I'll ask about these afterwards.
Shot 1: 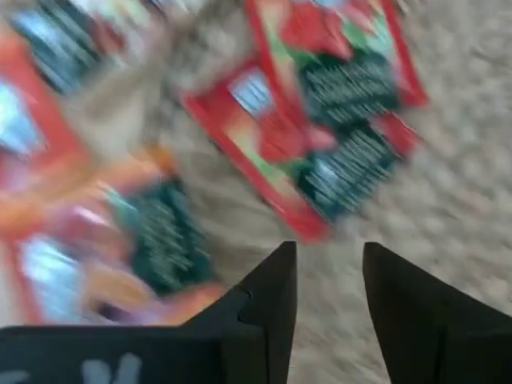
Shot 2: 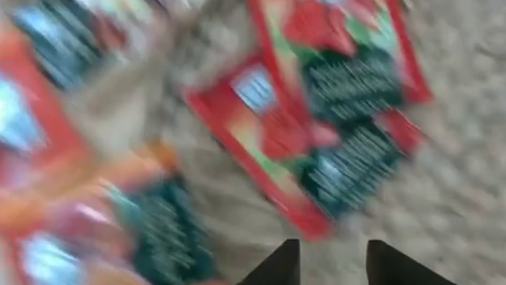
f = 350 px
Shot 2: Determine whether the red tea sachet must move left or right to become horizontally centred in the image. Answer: left
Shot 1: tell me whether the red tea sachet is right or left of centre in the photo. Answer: right
